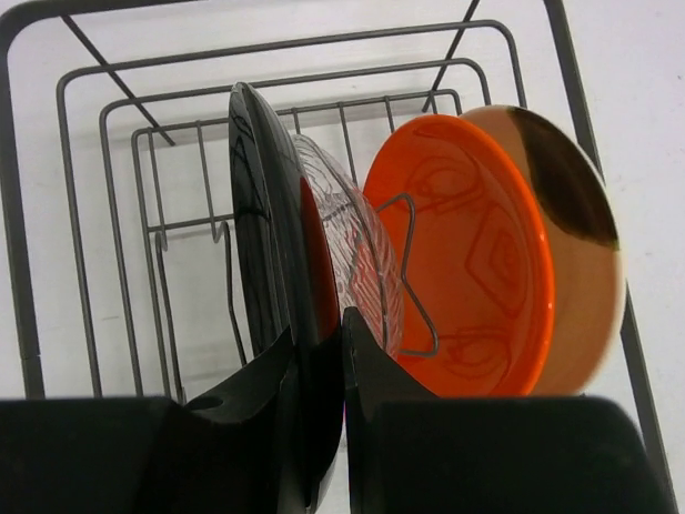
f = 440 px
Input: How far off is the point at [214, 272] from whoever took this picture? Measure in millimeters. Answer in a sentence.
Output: The distance from the camera to the point at [214, 272] is 287 millimeters.
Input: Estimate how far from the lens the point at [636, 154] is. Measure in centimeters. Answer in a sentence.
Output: In camera coordinates, the point at [636, 154] has a depth of 31.9 centimeters.
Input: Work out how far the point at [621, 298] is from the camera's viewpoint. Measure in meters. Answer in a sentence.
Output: The point at [621, 298] appears at a camera distance of 0.158 meters.
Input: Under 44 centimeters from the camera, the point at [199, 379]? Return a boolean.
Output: true
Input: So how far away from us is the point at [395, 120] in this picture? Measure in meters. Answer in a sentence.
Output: Looking through the camera, the point at [395, 120] is about 0.307 meters away.
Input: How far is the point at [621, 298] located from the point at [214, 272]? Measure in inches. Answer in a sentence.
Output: The distance of the point at [621, 298] from the point at [214, 272] is about 8.9 inches.
